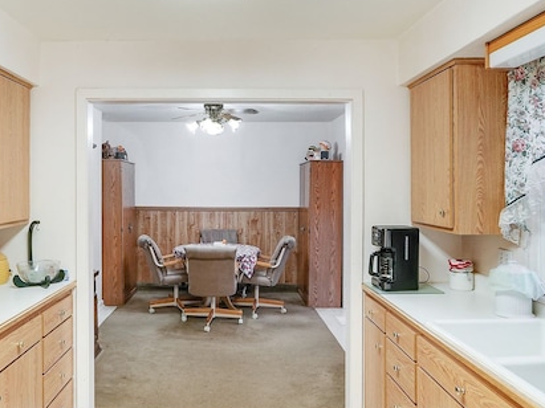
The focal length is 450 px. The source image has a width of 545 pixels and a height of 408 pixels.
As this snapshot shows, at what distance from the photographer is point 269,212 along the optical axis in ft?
21.2

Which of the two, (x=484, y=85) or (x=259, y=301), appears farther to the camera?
(x=259, y=301)

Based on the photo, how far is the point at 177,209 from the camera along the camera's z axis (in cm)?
637

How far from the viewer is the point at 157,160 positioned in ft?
20.8

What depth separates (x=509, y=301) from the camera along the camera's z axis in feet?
7.12

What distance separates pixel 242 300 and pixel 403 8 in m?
4.00

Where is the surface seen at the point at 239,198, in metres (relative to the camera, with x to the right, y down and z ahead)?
(-0.49, -0.09, 6.46)

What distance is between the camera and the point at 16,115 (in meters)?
2.44

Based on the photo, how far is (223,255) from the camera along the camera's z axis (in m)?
4.72

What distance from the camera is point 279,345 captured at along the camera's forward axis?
431cm

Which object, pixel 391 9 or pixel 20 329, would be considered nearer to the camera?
pixel 20 329

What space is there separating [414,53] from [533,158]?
88 centimetres

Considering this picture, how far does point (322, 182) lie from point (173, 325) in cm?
248

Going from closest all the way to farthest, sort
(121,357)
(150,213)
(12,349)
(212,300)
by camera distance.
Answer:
(12,349)
(121,357)
(212,300)
(150,213)

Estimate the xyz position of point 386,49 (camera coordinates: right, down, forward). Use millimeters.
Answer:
(694, -957, 2838)

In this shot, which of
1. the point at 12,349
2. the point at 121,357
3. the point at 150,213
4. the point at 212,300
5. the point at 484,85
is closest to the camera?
the point at 12,349

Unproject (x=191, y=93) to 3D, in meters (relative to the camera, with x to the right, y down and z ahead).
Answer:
(-0.50, -0.68, 2.70)

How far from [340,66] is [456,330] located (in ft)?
5.34

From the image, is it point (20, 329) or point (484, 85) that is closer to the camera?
point (20, 329)

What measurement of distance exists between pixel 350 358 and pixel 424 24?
78.9 inches

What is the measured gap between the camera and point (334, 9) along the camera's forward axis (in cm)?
233

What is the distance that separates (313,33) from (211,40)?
61 centimetres

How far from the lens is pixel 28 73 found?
248 centimetres
